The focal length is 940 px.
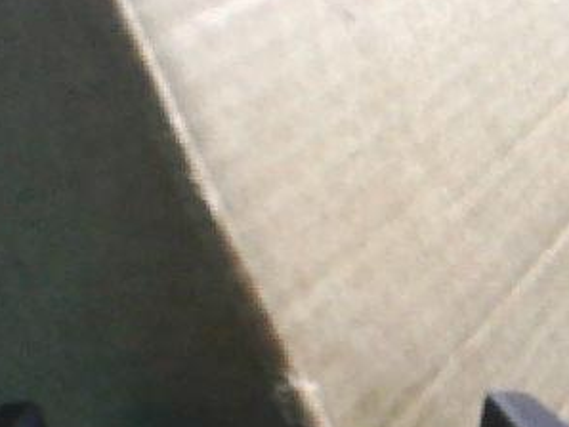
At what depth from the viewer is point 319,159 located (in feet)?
0.39

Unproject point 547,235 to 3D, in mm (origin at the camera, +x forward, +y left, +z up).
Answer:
(165, -45, -4)

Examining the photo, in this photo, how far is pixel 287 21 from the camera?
0.12m

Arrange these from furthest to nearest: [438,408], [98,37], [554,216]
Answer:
[554,216] > [438,408] > [98,37]

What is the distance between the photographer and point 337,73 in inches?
4.90

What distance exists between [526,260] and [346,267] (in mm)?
51

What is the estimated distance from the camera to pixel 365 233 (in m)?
0.12

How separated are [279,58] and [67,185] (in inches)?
1.18

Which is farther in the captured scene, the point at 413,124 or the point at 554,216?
the point at 554,216

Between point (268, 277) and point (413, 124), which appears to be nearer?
point (268, 277)

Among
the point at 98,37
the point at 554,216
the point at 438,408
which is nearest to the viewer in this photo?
the point at 98,37

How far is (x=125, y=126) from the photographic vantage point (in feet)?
0.34

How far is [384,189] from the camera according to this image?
128mm

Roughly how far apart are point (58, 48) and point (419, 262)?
0.06m

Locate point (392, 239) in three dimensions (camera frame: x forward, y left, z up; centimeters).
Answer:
(12.7, -1.4, -0.3)

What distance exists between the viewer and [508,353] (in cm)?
14.6

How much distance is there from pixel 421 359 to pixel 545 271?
0.04 metres

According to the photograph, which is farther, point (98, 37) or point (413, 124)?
point (413, 124)

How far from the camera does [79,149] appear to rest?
109 mm

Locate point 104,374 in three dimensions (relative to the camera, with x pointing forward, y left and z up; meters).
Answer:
(0.125, 0.024, -0.021)

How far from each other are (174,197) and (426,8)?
0.207 ft

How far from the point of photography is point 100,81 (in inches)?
4.03

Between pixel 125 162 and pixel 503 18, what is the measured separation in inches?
3.51
